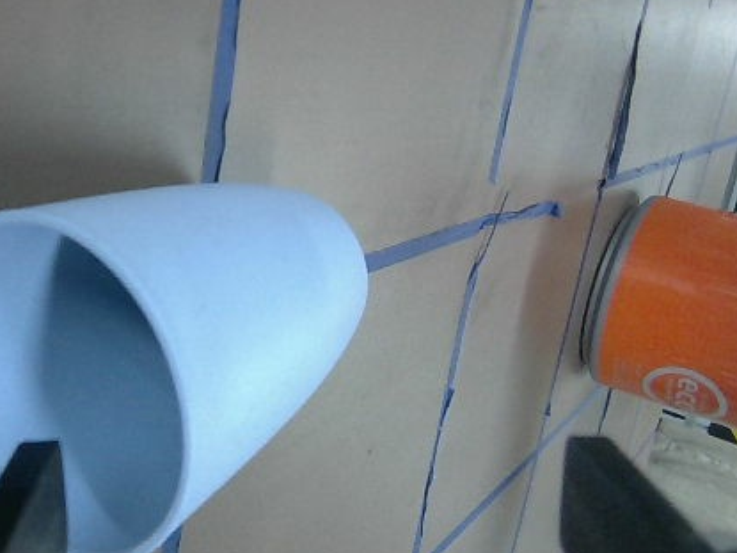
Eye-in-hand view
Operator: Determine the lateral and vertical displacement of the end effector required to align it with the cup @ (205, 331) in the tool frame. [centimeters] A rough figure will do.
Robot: left: 2 centimeters and up: 2 centimeters
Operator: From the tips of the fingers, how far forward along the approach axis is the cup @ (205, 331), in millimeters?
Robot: approximately 10 millimeters
